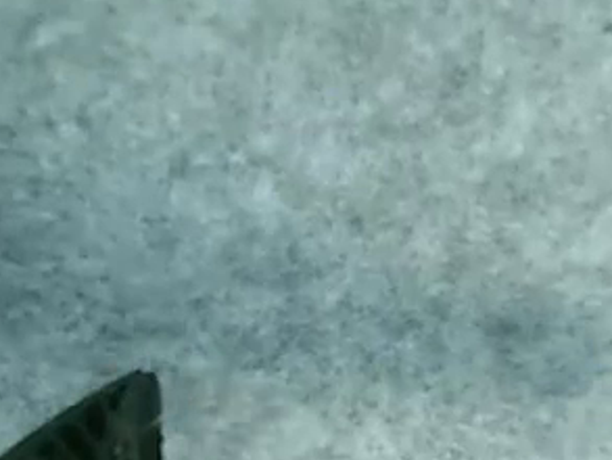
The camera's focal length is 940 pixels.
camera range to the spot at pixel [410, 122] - 11 cm
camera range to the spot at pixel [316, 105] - 11 cm
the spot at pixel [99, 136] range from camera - 11 cm
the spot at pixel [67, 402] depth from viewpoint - 12 cm
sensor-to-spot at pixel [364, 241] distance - 12 cm
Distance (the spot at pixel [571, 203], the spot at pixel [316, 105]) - 3 cm
